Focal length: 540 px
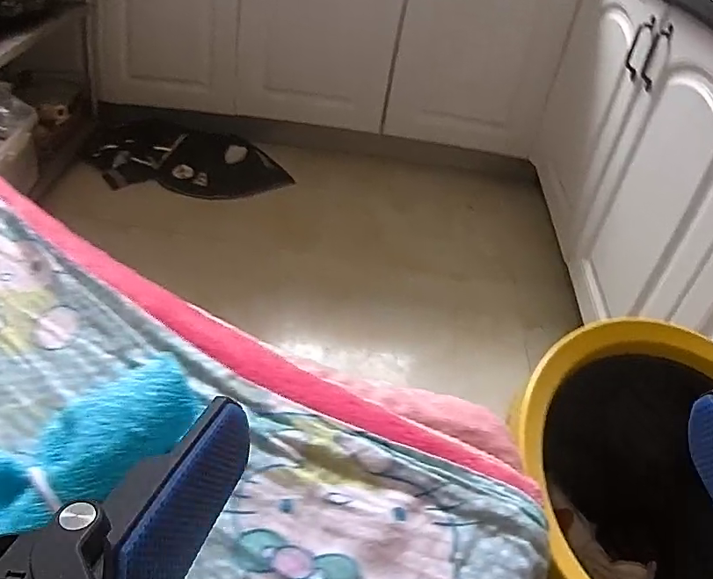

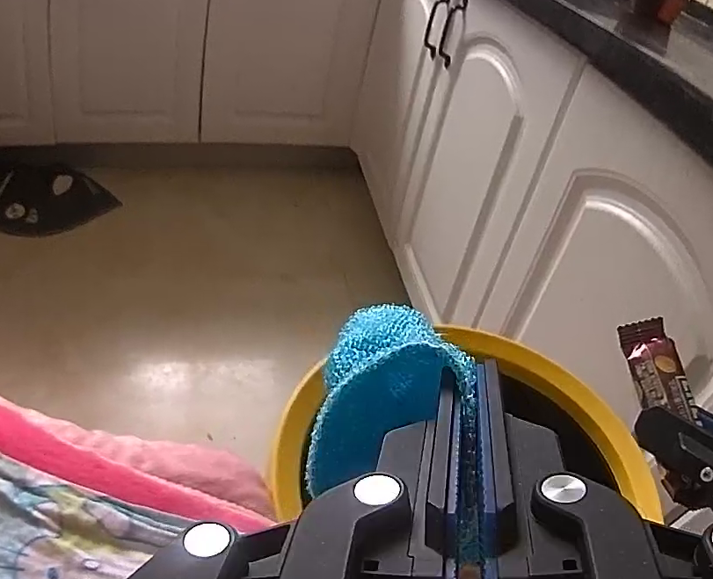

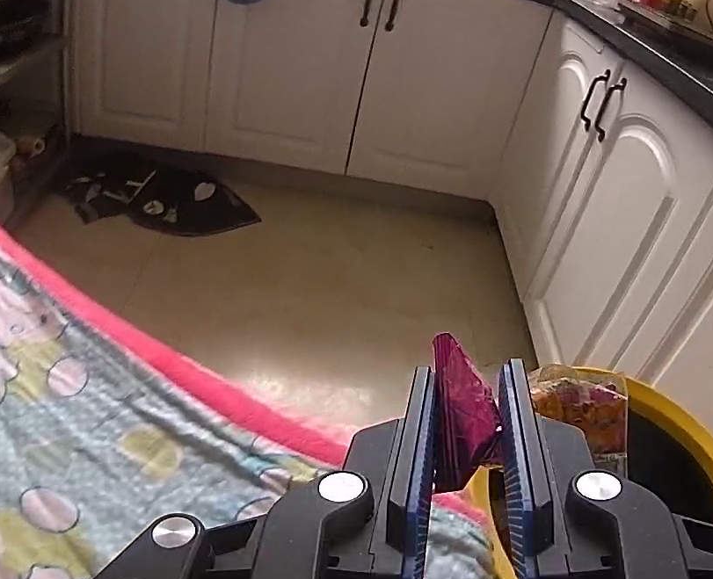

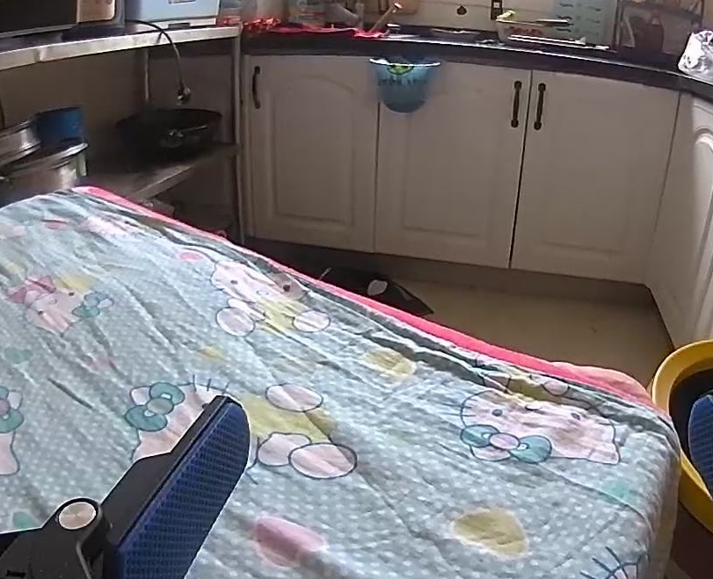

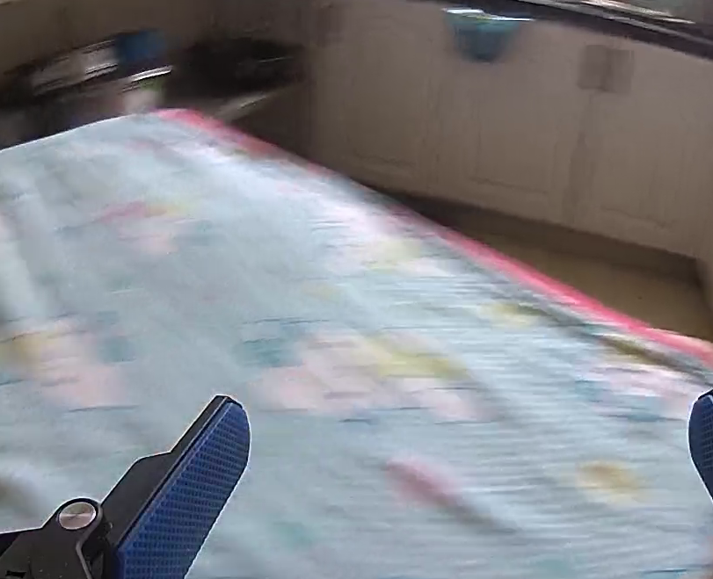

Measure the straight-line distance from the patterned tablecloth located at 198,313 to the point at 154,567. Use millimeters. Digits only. 285
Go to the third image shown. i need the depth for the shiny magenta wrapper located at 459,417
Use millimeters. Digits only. 110
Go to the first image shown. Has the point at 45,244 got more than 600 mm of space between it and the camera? No
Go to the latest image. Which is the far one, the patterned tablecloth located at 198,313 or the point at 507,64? point at 507,64
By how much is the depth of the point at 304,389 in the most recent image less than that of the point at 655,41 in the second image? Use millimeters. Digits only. 132
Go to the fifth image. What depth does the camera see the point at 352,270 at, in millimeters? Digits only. 401
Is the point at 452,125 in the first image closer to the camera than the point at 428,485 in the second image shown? No
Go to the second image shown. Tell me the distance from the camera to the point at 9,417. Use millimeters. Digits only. 258
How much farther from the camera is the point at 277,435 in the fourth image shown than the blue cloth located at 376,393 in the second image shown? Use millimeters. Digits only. 189
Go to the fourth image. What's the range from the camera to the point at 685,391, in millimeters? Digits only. 408
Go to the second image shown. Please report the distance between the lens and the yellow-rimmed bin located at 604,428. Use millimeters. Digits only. 376
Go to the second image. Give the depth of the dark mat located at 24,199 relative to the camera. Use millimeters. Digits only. 1202
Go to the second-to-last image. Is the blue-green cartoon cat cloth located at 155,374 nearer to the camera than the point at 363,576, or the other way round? point at 363,576
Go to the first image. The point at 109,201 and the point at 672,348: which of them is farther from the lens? point at 109,201
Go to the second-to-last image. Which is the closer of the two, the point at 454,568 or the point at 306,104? point at 454,568
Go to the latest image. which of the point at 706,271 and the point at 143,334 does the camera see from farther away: point at 706,271
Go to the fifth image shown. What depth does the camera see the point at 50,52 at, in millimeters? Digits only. 1057
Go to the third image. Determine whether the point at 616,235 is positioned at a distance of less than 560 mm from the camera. No
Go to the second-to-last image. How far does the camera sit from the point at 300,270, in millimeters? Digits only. 1689
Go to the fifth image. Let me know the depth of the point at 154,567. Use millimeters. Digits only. 74
